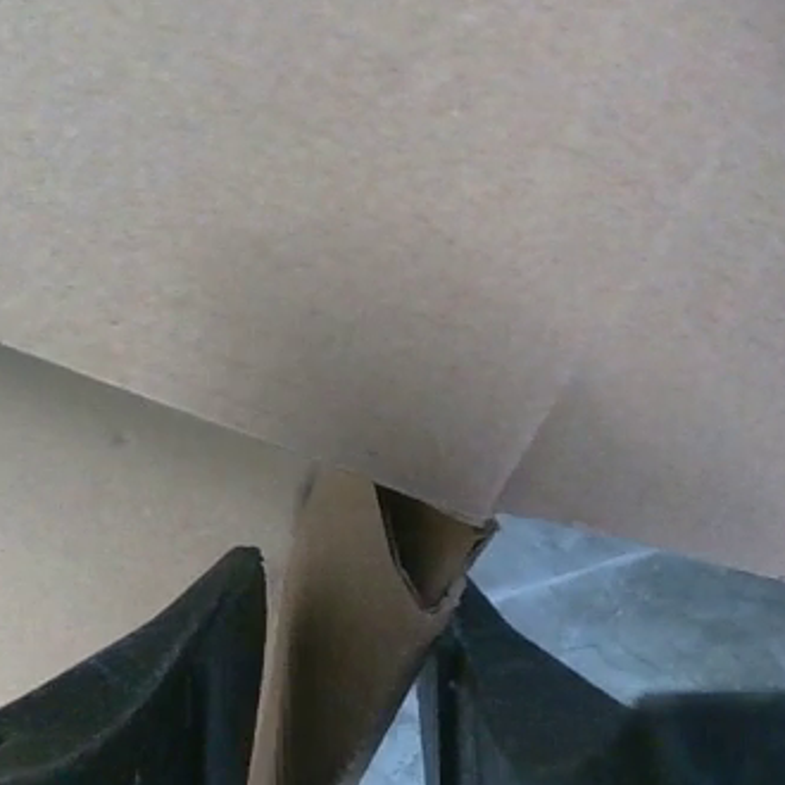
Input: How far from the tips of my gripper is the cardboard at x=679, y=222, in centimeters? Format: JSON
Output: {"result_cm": 7.4}
